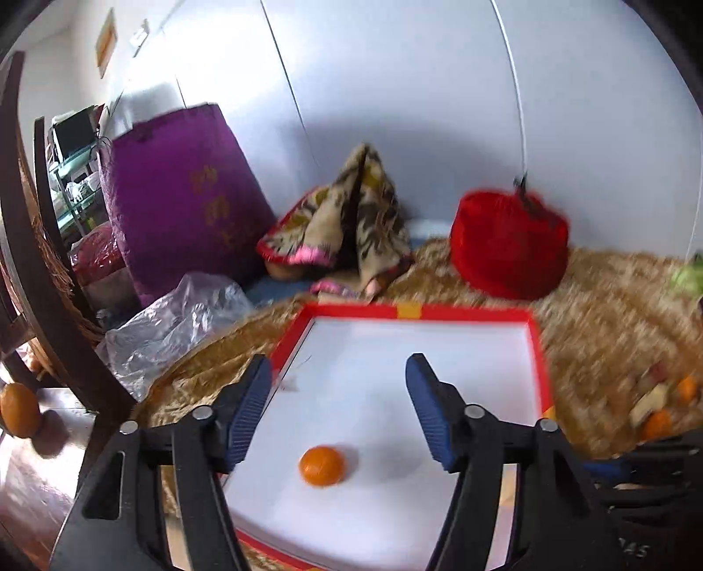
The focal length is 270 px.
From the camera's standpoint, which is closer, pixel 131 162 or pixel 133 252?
pixel 131 162

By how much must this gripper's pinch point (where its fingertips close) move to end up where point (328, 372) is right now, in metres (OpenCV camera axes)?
(-0.010, 0.052, 0.138)

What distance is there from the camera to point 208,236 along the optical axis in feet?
1.15

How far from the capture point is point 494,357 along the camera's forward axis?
227mm

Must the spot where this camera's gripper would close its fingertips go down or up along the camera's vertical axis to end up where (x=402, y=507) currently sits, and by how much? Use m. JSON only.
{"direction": "down", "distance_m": 0.124}

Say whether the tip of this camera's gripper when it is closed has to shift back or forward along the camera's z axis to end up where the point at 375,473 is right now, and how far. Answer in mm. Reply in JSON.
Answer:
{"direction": "forward", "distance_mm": 41}

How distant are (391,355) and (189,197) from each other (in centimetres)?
31.9

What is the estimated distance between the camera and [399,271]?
1.141ft

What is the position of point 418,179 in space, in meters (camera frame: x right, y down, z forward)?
(0.136, -0.183, 0.421)

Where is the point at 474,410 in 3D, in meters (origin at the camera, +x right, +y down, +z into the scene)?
(0.044, 0.039, 0.072)

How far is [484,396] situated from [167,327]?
39.1cm

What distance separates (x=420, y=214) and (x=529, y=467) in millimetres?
456

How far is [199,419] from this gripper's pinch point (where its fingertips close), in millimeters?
76

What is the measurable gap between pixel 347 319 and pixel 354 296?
1.25 inches

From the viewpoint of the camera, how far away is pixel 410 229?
44.9 cm

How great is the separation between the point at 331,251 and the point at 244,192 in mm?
193

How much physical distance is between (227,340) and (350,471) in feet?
0.67

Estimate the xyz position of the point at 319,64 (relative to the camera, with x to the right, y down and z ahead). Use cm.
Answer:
(-3.3, -39.2, 35.5)

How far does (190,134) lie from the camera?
27.7 centimetres

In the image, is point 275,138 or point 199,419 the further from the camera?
point 275,138

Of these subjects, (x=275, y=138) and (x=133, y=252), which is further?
(x=275, y=138)

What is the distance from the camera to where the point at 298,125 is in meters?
0.46

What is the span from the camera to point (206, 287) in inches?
13.75

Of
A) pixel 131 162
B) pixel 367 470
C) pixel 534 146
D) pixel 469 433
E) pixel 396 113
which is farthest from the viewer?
pixel 396 113

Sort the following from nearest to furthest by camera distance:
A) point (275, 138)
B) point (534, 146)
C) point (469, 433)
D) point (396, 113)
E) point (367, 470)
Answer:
point (469, 433)
point (367, 470)
point (534, 146)
point (396, 113)
point (275, 138)

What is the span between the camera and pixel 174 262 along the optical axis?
33.6 cm

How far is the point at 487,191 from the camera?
327mm
